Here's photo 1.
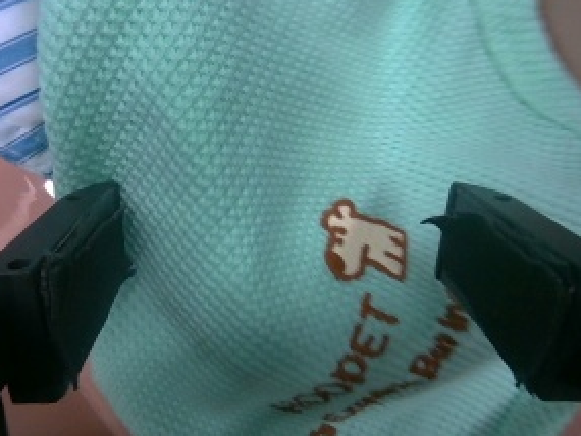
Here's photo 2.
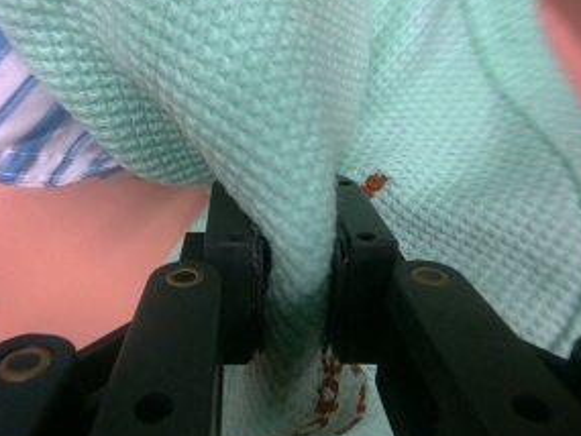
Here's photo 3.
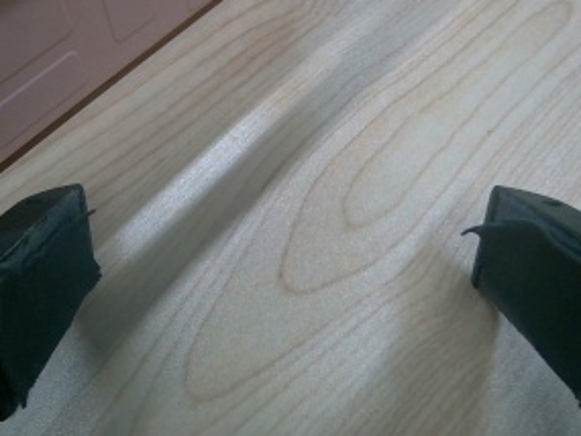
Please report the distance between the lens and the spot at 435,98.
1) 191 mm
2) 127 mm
2
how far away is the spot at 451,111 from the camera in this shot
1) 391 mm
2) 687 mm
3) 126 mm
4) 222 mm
3
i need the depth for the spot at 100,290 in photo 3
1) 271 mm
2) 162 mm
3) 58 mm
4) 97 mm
4
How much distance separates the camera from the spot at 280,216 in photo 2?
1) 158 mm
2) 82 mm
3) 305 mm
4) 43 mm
2
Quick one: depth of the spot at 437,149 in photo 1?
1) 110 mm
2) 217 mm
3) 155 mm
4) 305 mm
1
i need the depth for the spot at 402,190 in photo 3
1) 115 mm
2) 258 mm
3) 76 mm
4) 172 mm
1
